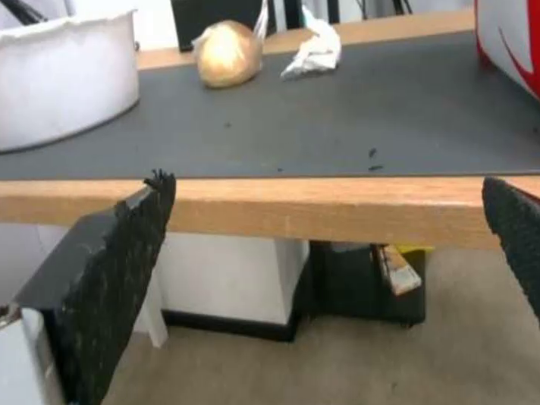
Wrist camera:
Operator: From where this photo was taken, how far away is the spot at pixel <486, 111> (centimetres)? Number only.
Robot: 28.5
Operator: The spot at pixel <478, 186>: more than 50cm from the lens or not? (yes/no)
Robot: no
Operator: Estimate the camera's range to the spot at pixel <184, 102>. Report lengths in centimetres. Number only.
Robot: 47.8
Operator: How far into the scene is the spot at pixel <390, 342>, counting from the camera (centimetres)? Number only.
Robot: 118.3
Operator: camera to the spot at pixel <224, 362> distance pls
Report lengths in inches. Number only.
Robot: 49.4
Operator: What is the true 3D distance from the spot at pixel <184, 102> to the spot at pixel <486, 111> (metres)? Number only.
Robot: 0.348
